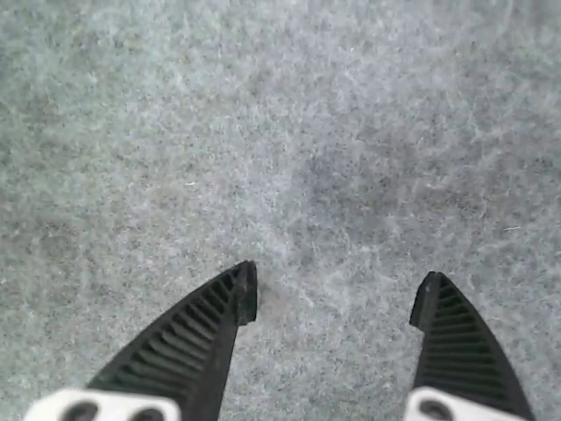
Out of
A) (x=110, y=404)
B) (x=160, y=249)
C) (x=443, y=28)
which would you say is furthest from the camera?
(x=160, y=249)

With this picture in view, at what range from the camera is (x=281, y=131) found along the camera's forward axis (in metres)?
0.160

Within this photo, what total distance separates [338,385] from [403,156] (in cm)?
10.1

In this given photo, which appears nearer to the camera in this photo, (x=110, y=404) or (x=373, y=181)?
(x=110, y=404)

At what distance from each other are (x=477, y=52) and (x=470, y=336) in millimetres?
108

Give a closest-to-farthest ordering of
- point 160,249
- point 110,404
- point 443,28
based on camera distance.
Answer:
point 110,404 → point 443,28 → point 160,249

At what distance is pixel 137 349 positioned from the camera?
87 mm

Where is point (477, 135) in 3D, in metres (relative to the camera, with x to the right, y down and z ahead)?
(0.073, -0.029, 0.154)

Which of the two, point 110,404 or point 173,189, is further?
point 173,189

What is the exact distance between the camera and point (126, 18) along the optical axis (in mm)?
159

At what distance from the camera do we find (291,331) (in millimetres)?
171

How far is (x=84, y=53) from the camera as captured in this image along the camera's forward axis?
0.162 meters

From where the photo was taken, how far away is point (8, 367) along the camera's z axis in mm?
183

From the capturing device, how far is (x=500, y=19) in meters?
0.148

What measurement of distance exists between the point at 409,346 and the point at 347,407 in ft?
0.127

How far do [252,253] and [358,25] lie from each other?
100mm

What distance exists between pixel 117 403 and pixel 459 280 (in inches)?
5.34

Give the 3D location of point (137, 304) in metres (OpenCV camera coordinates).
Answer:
(-0.067, 0.041, 0.175)

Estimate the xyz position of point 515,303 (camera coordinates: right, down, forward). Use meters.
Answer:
(0.092, 0.037, 0.162)

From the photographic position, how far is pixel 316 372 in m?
0.172

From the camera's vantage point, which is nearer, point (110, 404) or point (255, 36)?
point (110, 404)

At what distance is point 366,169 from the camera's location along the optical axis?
6.28 inches

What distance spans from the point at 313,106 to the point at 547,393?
154 millimetres
